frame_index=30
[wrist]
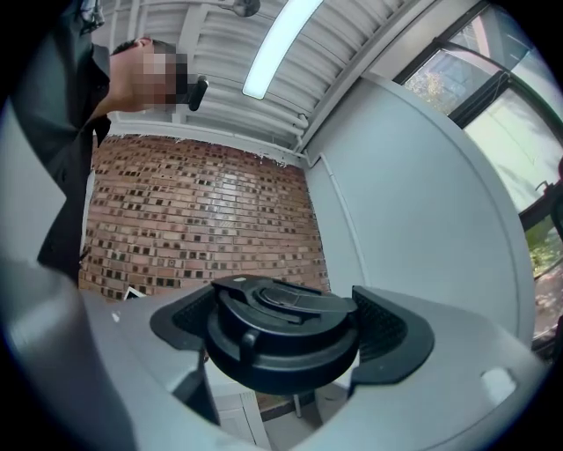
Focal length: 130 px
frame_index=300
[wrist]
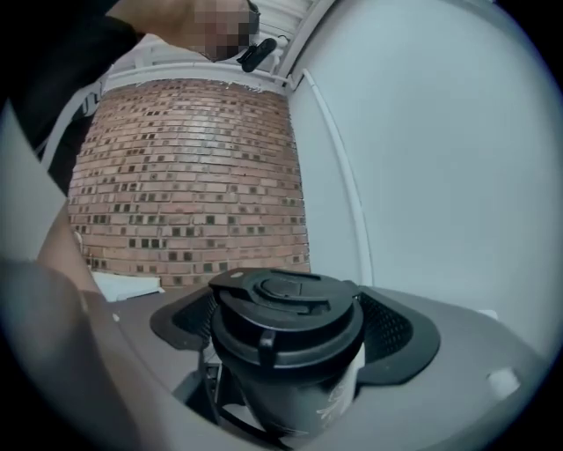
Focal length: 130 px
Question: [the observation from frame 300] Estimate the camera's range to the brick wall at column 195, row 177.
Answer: The camera is 62.5 cm from the brick wall at column 195, row 177.

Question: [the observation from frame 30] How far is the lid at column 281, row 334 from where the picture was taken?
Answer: About 4.8 cm.

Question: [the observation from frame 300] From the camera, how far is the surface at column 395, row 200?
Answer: Maybe 35.8 cm.

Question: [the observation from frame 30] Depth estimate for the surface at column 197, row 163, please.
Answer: Estimated at 103.1 cm.

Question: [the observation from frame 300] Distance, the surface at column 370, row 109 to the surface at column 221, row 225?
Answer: ~86.2 cm

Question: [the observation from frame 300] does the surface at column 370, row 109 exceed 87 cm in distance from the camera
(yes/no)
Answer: No.

